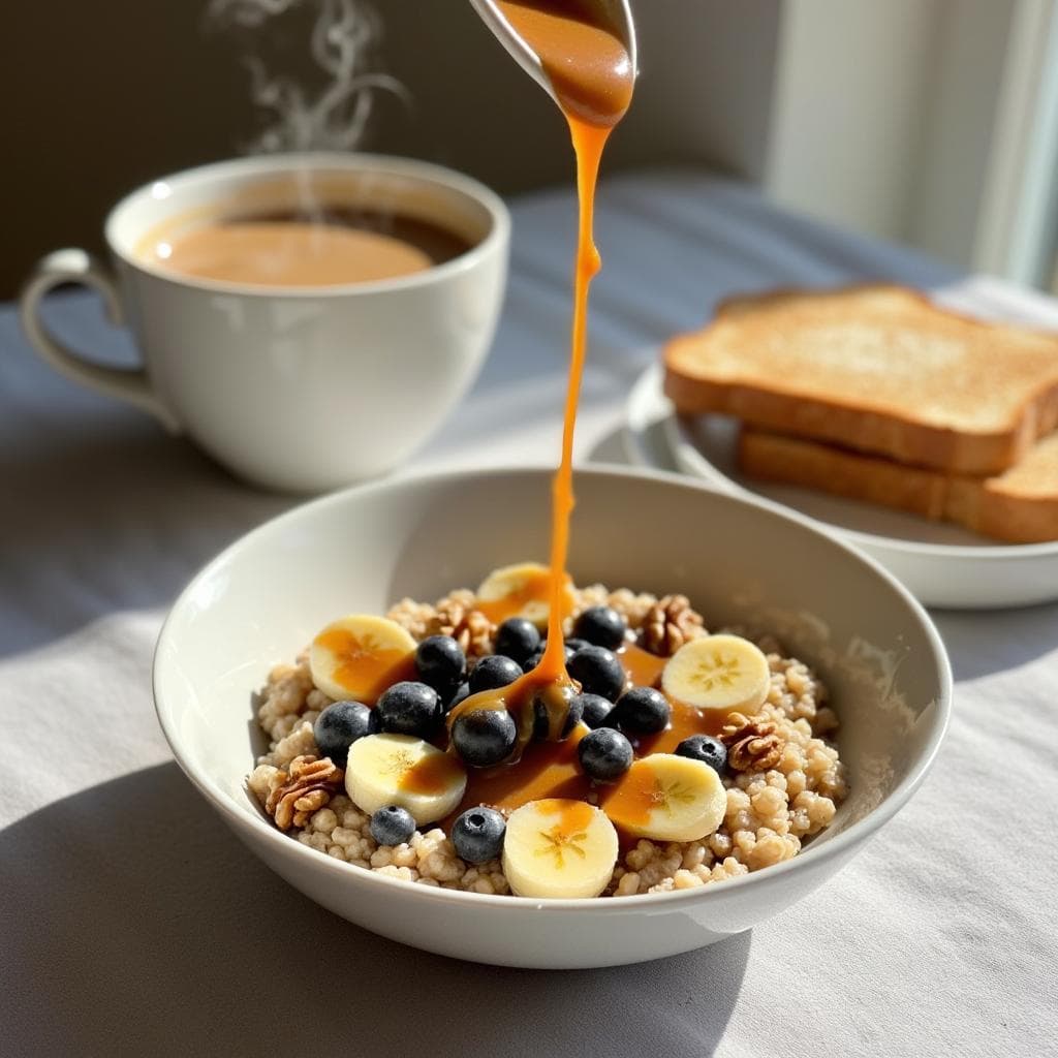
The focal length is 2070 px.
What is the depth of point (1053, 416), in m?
0.689
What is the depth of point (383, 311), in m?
0.601
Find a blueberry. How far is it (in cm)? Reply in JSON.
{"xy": [343, 728], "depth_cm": 48.3}
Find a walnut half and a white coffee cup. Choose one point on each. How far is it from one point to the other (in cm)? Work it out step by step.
Walnut half: at (302, 790), depth ≈ 46.6 cm
White coffee cup: at (292, 340), depth ≈ 60.0 cm
Gap across the image ≈ 11.5 cm
Depth gap = 60.0 - 46.6 = 13.4 cm
Straight-line distance = √(gap across the image² + depth gap²) = √(11.5² + 13.4²) = 17.7 cm
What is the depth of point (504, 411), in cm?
70.7
